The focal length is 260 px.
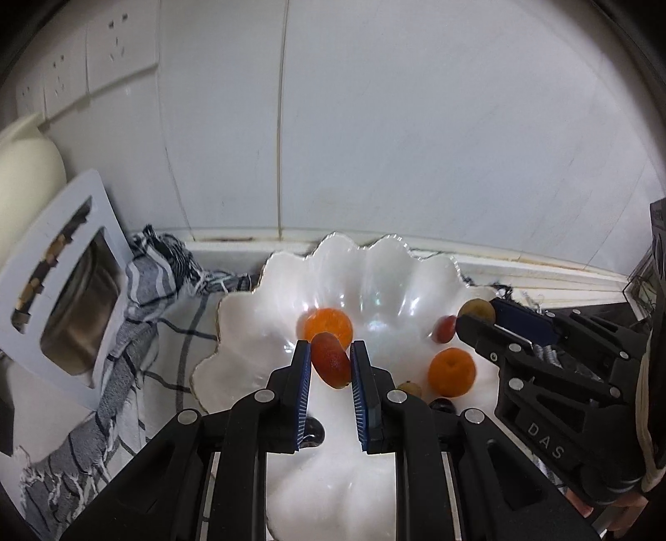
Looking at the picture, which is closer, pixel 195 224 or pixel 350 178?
pixel 350 178

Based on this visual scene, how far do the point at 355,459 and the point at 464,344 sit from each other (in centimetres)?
16.0

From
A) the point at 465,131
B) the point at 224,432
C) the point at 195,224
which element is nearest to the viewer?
the point at 224,432

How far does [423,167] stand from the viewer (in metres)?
0.214

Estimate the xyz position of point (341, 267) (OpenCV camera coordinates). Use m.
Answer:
(0.012, -0.015, 0.252)

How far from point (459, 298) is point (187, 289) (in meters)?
0.295

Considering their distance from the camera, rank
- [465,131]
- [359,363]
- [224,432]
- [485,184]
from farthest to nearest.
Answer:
[485,184] → [465,131] → [359,363] → [224,432]

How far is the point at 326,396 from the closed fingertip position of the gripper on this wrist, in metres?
0.101

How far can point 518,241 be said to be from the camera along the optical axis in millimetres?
287

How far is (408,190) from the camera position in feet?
0.769

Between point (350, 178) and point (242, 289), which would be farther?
point (242, 289)

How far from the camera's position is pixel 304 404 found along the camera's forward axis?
8.5cm

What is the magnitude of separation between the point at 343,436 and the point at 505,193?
30.2 cm

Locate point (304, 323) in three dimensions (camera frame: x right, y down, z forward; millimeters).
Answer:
(-24, 38, 233)

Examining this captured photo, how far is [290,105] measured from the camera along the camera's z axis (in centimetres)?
16.7

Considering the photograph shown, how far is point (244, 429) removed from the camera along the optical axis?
61 mm

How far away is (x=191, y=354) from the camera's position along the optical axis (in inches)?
8.79

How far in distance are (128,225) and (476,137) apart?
0.394 meters

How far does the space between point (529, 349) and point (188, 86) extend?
293 millimetres

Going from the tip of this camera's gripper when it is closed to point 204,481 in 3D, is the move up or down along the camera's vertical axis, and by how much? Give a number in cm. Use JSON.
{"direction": "down", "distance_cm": 2.3}

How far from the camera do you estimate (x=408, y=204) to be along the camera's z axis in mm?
248

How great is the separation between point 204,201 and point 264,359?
0.168 meters

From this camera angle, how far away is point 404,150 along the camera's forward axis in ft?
0.660

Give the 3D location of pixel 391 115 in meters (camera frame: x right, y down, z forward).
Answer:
(0.051, -0.139, 0.176)

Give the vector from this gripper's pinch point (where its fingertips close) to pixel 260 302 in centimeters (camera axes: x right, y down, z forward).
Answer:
(-5.7, -1.8, 7.8)

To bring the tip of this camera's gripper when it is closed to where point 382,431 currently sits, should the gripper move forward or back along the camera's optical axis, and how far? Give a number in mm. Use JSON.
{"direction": "back", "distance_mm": 63}
